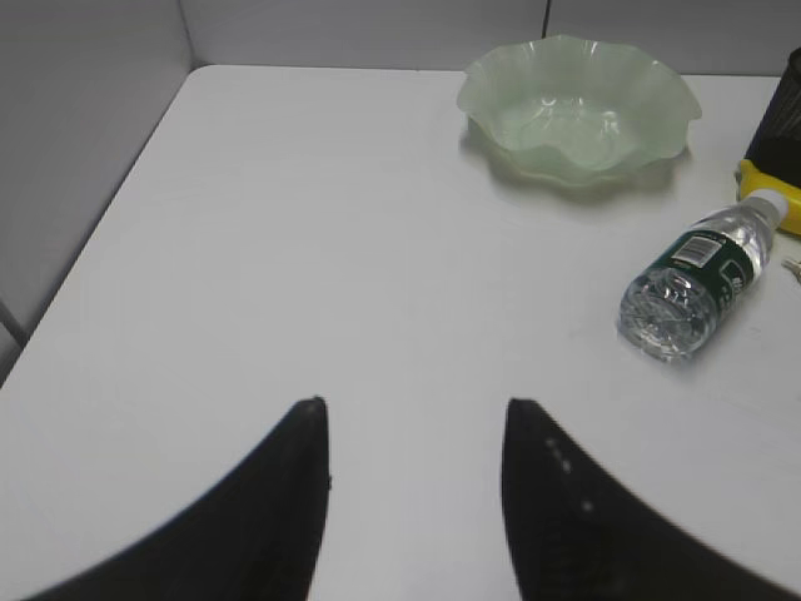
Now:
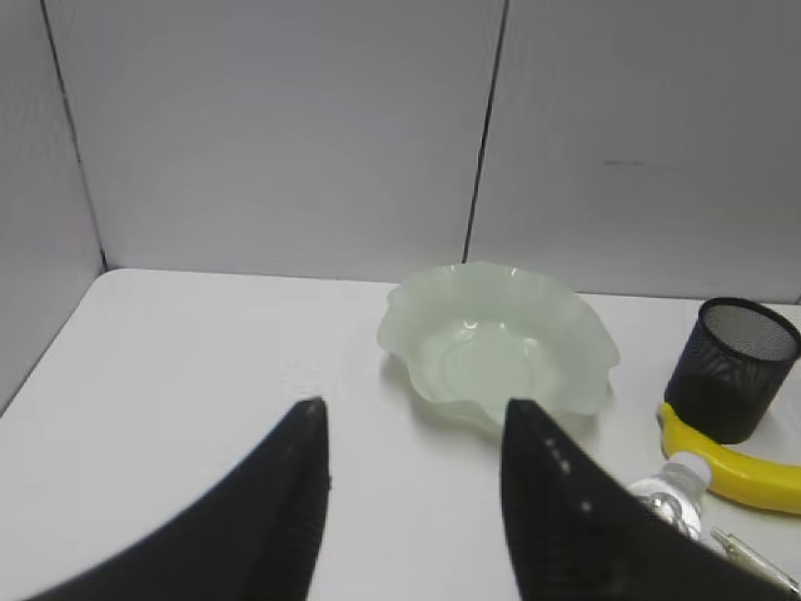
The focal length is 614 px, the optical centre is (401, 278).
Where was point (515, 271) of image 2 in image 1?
[595, 45]
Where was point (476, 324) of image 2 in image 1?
[554, 101]
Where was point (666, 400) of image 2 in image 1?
[746, 157]
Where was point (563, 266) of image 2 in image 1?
[647, 41]
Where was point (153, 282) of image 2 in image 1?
[240, 75]
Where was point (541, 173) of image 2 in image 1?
out of view
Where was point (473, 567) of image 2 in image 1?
[550, 285]
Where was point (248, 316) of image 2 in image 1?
[331, 101]
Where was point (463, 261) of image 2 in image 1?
[542, 37]
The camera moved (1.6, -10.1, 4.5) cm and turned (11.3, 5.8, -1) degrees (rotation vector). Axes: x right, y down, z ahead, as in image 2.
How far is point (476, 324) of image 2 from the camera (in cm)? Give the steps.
In image 1: (554, 101)
Lens distortion: small
Without the rotation = (554, 101) rotated by (-11.3, -5.8, 1) degrees = (487, 231)
Parallax in y = 231 - 324 = -93 px
Pixels from centre = 231 - 278 = -47 px
Depth = (focal length * move down - pixels from centre * move ahead) / parallax = (614 * (-10.1) - (-47) * 4.5) / (-93) = (-6201.4 - (-211.5)) / (-93) = -5989.9 / (-93) = 64.4 cm
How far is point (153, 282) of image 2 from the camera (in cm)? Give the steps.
In image 1: (240, 75)
Lens distortion: small
Without the rotation = (240, 75) rotated by (-11.3, -5.8, 1) degrees = (183, 195)
Parallax in y = 195 - 282 = -87 px
Pixels from centre = 195 - 278 = -83 px
Depth = (focal length * move down - pixels from centre * move ahead) / parallax = (614 * (-10.1) - (-83) * 4.5) / (-87) = (-6201.4 - (-373.5)) / (-87) = -5827.9 / (-87) = 67.0 cm
